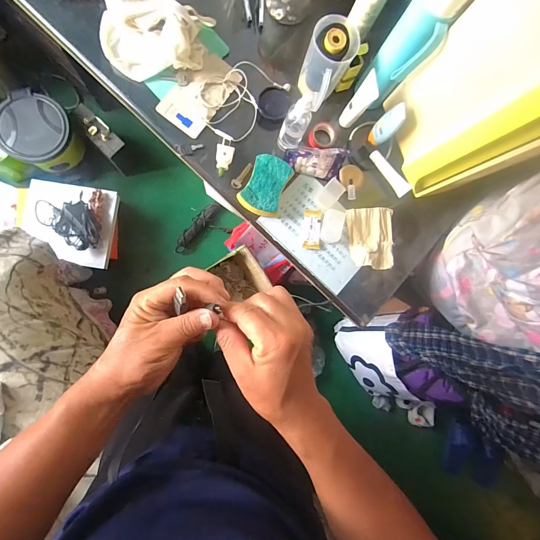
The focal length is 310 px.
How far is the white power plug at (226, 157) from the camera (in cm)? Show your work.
Endpoints: (224, 138), (220, 176)
True span ~ 7.1 cm
Span in the image = sqrt((224 - 220)**2 + (176 - 138)**2) = 38 px
Depth = focal length * true span / span in the image = 310 * 7.1 / 38 = 57.9 cm
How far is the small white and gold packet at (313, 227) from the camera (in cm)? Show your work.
Endpoints: (313, 209), (311, 249)
True span ~ 7.6 cm
Span in the image = sqrt((313 - 311)**2 + (249 - 209)**2) = 40 px
Depth = focal length * true span / span in the image = 310 * 7.6 / 40 = 58.9 cm
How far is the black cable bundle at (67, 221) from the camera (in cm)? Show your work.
Endpoints: (37, 221), (99, 221)
True span ~ 20.8 cm
Span in the image = 99 - 37 = 62 px
Depth = focal length * true span / span in the image = 310 * 20.8 / 62 = 104.0 cm
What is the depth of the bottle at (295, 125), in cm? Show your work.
Endpoints: (309, 93), (283, 151)
True span ~ 10.7 cm
Span in the image = sqrt((309 - 283)**2 + (151 - 93)**2) = 64 px
Depth = focal length * true span / span in the image = 310 * 10.7 / 64 = 51.8 cm
